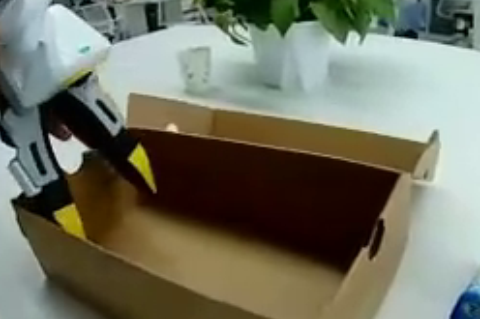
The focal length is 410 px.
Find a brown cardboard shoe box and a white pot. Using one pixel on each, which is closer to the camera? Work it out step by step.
Brown cardboard shoe box: pixel (260, 260), depth ≈ 34.5 cm
White pot: pixel (295, 58), depth ≈ 70.2 cm
Depths: 34.5 < 70.2
Closer to the camera: brown cardboard shoe box
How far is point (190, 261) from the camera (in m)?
0.35
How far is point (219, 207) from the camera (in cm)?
38.7
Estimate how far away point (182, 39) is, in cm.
142.6
